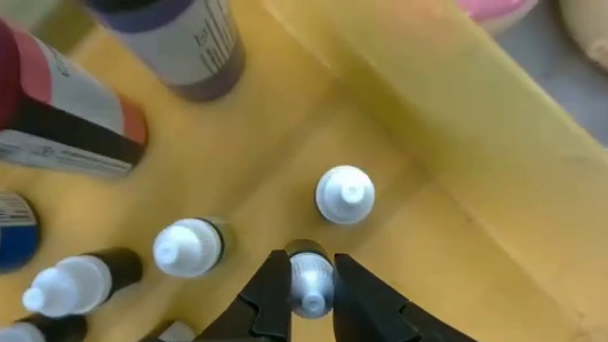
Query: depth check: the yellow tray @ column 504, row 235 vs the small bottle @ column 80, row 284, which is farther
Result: yellow tray
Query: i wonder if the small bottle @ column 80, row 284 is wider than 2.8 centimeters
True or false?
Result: False.
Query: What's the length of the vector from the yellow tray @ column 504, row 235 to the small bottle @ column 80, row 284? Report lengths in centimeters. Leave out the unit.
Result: 14
